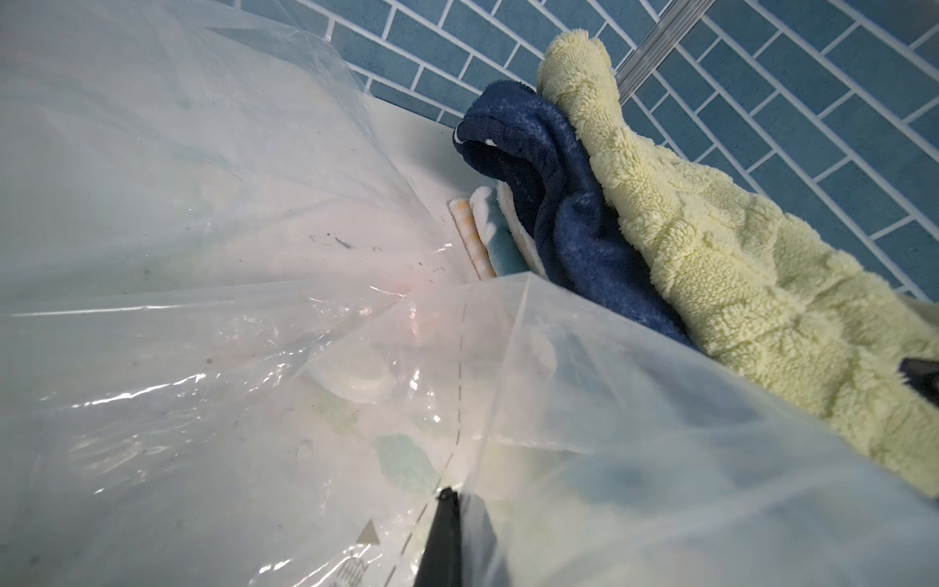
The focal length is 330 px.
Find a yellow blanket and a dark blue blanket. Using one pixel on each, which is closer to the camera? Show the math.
Yellow blanket: at (780, 306), depth ≈ 19.9 cm
Dark blue blanket: at (536, 157), depth ≈ 26.9 cm
Compare the depths: 19.9 < 26.9
Answer: yellow blanket
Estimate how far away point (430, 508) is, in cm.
20.8
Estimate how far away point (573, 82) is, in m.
0.247
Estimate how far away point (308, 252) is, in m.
0.256
